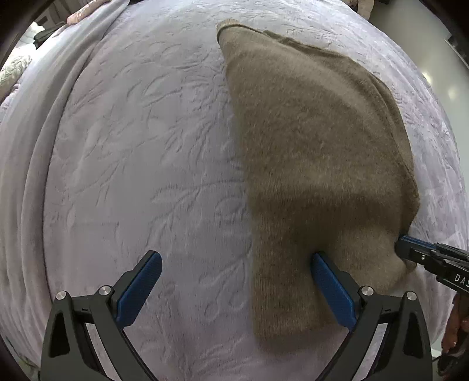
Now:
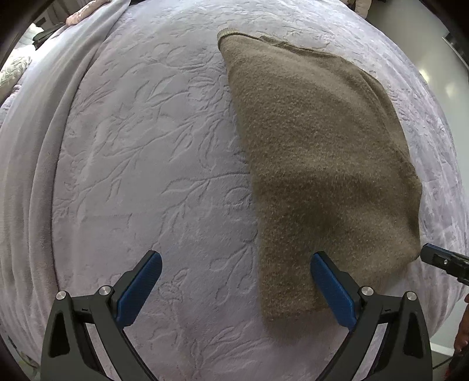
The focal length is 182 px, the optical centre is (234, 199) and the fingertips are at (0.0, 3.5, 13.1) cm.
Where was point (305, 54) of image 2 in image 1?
[311, 52]
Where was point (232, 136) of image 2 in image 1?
[225, 140]
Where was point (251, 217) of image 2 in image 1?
[244, 230]
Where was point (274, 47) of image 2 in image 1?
[279, 43]
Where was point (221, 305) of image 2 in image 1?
[211, 321]
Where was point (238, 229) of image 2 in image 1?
[229, 243]
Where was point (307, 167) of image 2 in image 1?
[312, 184]
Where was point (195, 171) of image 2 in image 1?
[184, 178]
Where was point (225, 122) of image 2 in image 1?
[219, 125]
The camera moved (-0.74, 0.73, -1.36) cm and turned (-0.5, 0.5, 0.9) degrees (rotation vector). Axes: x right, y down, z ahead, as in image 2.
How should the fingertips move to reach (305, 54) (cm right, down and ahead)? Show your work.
Same point in image 1: (311, 52)
Lens distortion: too large to triangulate
Depth by eye ~ 14.8 cm
Right of the camera ~ 8.3 cm
Down from the camera ~ -17.0 cm
Offset = (right, down, depth) - fingertips = (8.3, -17.0, 14.8) - (0.0, 3.5, 13.1) = (8.3, -20.5, 1.7) cm
Between the fingers? no
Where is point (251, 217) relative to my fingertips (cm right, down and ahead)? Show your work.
Same point in image 1: (244, 230)
Lens distortion: too large to triangulate
Depth by eye ~ 15.4 cm
Right of the camera = (x - centre x) * depth / focal length = (251 - 234) * 15.4 / 182 = 1.4 cm
Down from the camera = (y - centre y) * depth / focal length = (217 - 199) * 15.4 / 182 = 1.5 cm
Offset = (right, down, depth) - fingertips = (1.4, 1.5, 15.4) - (0.0, 3.5, 13.1) = (1.4, -2.0, 2.3) cm
Between the fingers? no
